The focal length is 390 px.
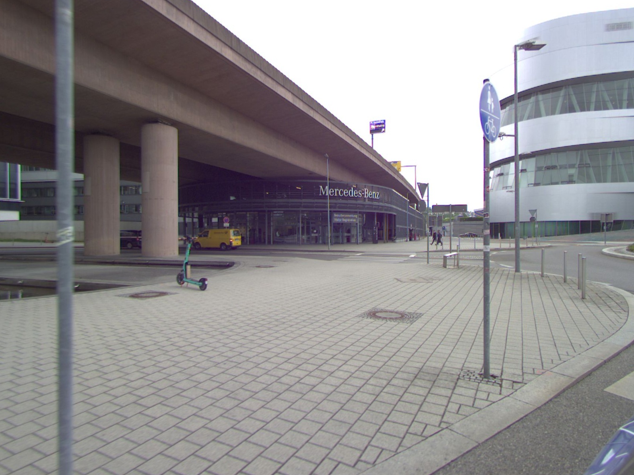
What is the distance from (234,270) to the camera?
13812mm

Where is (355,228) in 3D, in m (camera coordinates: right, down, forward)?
(5.19, -1.20, 53.49)

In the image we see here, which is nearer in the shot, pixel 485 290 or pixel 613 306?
pixel 613 306

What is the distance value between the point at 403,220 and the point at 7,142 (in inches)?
2015

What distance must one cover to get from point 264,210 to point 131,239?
1537cm

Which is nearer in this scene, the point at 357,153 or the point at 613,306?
the point at 613,306

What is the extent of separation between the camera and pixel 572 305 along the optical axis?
26.0 feet

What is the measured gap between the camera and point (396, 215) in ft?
188

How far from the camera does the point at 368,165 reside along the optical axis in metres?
54.1

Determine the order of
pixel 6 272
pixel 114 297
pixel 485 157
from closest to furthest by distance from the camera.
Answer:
1. pixel 485 157
2. pixel 114 297
3. pixel 6 272

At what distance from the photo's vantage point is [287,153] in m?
36.0

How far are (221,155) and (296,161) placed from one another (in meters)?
7.75

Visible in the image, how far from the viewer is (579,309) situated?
24.8 ft

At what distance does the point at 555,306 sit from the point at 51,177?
92604mm

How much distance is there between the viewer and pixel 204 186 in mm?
46385

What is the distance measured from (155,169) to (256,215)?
28.8m

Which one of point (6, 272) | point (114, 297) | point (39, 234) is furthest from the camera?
point (39, 234)

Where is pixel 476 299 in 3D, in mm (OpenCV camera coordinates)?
(3430, 1289, 8530)

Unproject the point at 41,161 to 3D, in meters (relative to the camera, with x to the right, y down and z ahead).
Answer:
(-24.10, -6.45, 34.35)

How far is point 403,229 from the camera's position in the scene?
63620 millimetres

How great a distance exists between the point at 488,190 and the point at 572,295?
6.61m

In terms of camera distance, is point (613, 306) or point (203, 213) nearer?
point (613, 306)

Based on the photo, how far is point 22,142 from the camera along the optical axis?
29.2m
